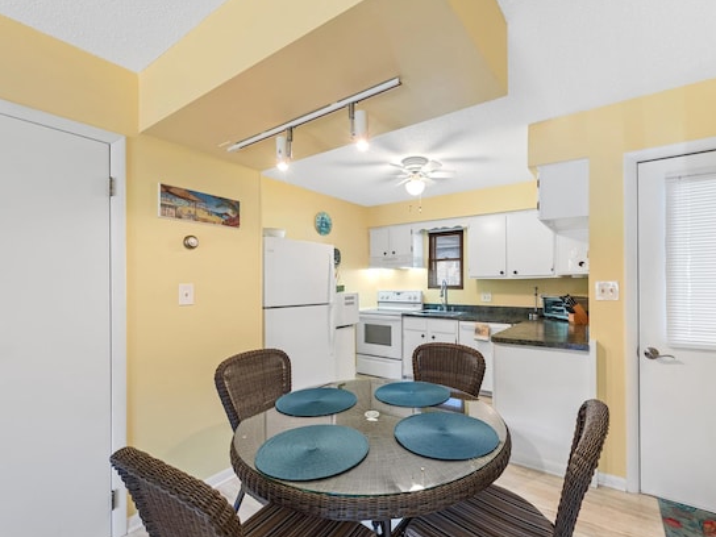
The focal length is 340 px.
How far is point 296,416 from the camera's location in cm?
147

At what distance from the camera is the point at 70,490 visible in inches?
67.4

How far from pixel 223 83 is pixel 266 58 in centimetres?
29

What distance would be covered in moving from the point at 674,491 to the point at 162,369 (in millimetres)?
3158

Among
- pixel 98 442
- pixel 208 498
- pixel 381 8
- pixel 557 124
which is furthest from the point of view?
pixel 557 124

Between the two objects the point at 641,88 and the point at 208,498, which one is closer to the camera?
the point at 208,498

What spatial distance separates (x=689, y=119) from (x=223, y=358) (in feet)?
10.7

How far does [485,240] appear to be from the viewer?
413 centimetres

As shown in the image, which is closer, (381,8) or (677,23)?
(381,8)

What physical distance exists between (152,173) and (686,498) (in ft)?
12.1

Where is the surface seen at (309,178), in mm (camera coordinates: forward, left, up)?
(3776, 506, 975)

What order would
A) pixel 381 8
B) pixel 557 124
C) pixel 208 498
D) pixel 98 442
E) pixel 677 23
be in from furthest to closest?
pixel 557 124 → pixel 98 442 → pixel 677 23 → pixel 381 8 → pixel 208 498

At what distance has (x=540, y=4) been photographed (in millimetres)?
1387

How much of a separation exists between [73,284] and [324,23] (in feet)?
5.56

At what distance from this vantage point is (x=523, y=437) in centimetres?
234

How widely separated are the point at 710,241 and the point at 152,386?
336cm

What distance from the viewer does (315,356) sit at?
2989 mm

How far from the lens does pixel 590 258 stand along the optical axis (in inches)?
87.3

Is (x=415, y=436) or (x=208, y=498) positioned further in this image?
(x=415, y=436)

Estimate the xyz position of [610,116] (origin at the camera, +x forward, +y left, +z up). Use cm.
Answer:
(215, -166, 99)

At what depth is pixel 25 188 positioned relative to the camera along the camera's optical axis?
1.67m

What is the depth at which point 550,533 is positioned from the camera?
3.50ft

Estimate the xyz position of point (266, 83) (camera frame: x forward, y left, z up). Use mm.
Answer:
(1552, 395, 812)
